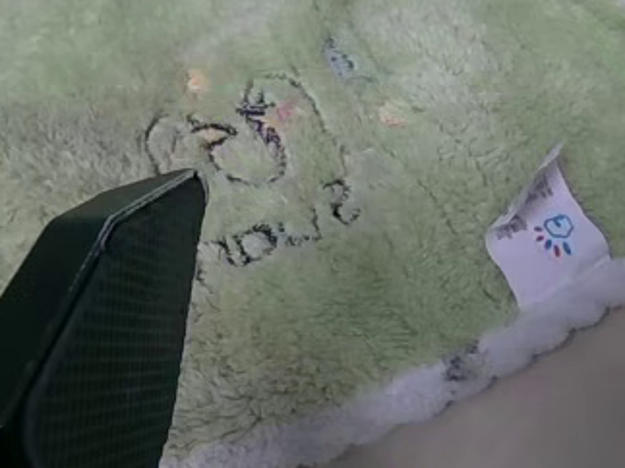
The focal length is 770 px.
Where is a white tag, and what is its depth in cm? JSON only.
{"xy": [546, 240], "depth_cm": 15.4}
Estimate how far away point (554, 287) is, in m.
0.15
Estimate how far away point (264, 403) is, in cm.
12.9
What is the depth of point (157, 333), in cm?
8.3
